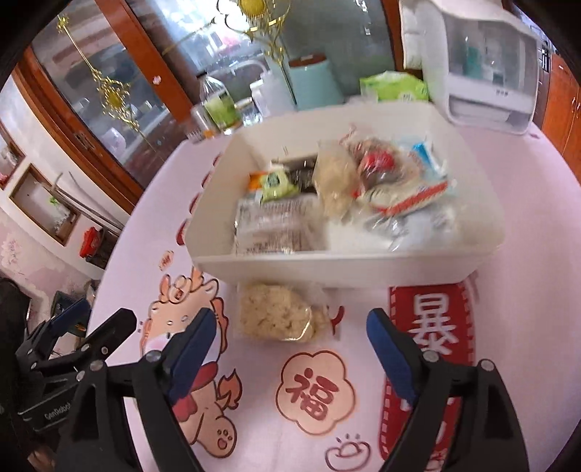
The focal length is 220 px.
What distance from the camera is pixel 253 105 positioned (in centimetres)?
47.8

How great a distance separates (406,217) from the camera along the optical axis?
0.176 m

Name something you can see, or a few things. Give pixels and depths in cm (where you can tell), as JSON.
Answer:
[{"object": "green tissue pack", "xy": [394, 87], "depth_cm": 32.3}, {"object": "white bin", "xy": [349, 268], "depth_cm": 17.4}, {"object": "mint canister", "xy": [314, 81], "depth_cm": 37.1}, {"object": "white dispenser", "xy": [479, 65]}]

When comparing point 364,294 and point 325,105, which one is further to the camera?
point 325,105

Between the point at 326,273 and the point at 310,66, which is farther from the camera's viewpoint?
the point at 310,66

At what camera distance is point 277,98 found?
0.431 metres

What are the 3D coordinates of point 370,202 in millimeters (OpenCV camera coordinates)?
(80, -48, 212)

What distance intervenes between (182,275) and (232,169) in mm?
183

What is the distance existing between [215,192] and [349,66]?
48.8 cm

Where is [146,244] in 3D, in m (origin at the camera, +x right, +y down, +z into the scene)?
(-0.314, -0.012, 0.407)

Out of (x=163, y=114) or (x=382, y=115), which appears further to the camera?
(x=163, y=114)

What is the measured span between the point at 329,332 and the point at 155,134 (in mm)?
1727

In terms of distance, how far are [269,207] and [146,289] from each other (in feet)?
0.925

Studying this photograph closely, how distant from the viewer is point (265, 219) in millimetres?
239

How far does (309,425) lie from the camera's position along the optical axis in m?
0.168

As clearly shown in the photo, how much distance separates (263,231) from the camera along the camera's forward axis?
0.236 meters

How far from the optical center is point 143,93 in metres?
1.084

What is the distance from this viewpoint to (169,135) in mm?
1366
